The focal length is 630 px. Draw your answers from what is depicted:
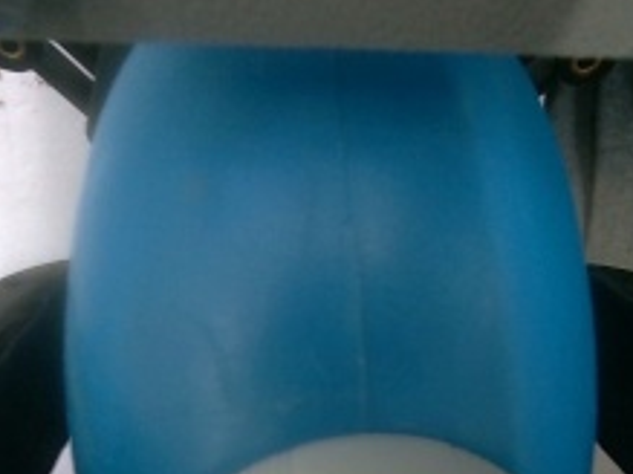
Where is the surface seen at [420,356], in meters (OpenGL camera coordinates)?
(0.011, -0.013, -0.067)

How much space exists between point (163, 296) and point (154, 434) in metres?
0.015

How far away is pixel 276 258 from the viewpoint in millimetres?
66

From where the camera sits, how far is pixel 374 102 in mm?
70

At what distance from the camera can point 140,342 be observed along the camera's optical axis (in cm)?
6.6

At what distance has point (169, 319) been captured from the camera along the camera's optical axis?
6.6cm

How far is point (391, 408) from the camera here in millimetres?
66

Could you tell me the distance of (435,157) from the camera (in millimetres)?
69

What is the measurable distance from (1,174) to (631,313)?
0.252 metres

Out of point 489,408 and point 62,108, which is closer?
point 489,408

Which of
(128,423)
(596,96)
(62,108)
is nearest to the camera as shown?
(128,423)

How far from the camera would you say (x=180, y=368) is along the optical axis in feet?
0.213

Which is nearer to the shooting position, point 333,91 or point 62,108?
point 333,91

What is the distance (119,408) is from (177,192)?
0.025m

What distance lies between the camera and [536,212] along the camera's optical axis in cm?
7.3

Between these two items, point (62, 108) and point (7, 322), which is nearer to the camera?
point (7, 322)

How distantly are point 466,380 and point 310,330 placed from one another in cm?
1.8

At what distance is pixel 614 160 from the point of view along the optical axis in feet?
1.333

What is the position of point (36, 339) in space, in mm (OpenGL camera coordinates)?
(-38, -14, -82)

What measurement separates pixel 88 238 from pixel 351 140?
33mm

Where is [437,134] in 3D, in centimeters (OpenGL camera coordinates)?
(1.3, 1.1, -7.0)

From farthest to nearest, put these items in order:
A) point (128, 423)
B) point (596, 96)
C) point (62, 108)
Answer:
point (596, 96) → point (62, 108) → point (128, 423)

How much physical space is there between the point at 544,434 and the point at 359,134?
3.9 centimetres
